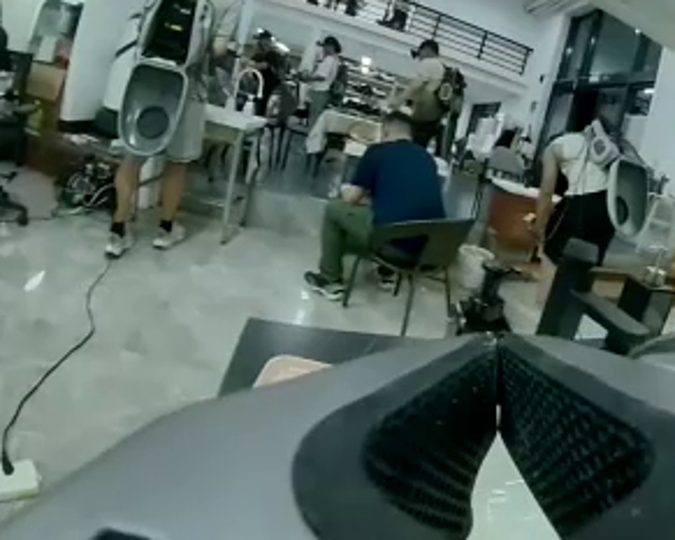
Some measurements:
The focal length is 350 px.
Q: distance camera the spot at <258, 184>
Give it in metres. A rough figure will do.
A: Roughly 2.8 m.
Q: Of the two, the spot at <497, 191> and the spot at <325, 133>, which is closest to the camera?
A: The spot at <497, 191>.
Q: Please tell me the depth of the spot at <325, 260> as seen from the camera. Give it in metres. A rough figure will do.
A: Roughly 2.0 m.
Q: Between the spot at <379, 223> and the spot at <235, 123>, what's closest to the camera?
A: The spot at <379, 223>.
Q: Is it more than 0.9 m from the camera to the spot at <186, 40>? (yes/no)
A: Yes.
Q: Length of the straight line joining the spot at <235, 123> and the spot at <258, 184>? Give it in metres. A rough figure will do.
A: Roughly 0.7 m.
